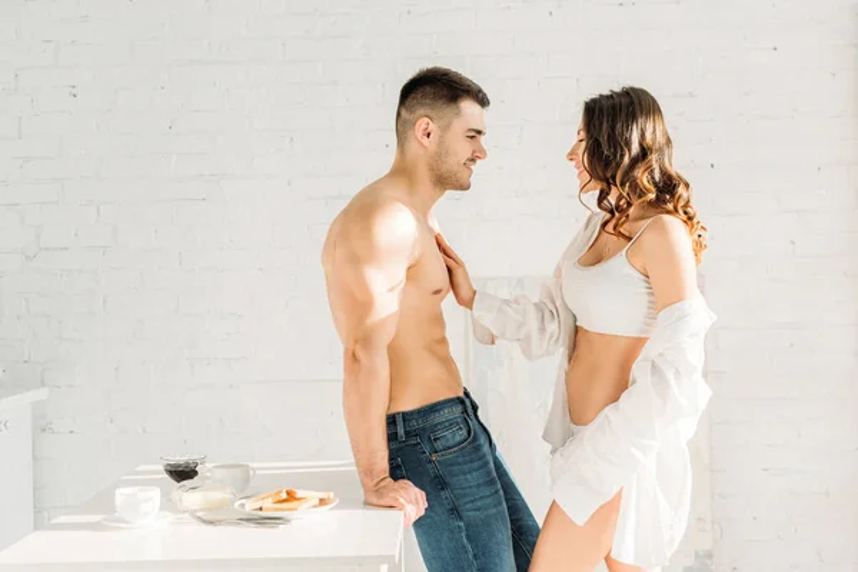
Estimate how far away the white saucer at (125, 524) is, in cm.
201.6
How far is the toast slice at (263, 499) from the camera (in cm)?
205.1
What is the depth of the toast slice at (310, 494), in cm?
207.6
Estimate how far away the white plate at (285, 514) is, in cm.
201.6
